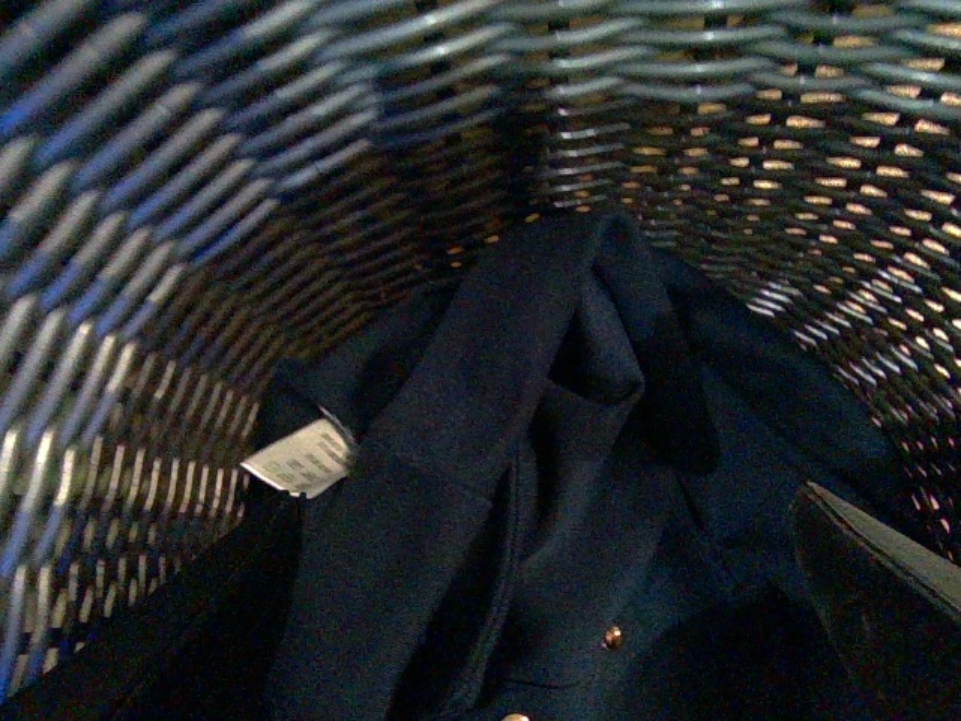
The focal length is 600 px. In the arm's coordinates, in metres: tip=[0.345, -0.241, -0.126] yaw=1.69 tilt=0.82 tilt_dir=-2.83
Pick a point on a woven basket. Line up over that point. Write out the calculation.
Woven basket: pixel (165, 242)
Going straight down, the gripper lands at: (562, 518)
Error right in the image ~ -0.092 m
Error up in the image ~ 0.064 m
Image right, in the arm's axes = (cos(yaw), sin(yaw)) = (cos(1.69), sin(1.69)) = (-0.119, 0.993)
Image up, in the arm's axes = (-sin(yaw), cos(yaw)) = (-0.993, -0.119)
Move = error right * image right + error up * image up = -0.092 * (-0.119, 0.993) + 0.064 * (-0.993, -0.119) = (-0.053, -0.099) m
Goal = tip + move = (0.345, -0.241) + (-0.053, -0.099) = (0.292, -0.340) m
Distance to move = sqrt((-0.053)**2 + (-0.099)**2) = 0.112 m
Lined up already (within 0.02 m)? 0.112 >= 0.02, so no
